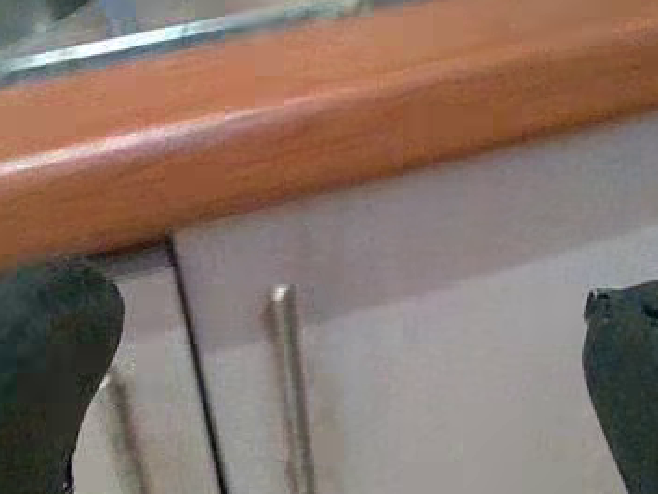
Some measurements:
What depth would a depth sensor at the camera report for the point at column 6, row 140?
211 mm
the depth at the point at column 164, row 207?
227 mm
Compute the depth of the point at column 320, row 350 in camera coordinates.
315 mm
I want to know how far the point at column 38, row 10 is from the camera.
615 mm
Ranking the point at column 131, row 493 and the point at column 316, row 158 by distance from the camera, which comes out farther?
The point at column 131, row 493
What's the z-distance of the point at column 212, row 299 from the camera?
273 mm
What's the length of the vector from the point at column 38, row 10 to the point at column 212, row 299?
452 mm
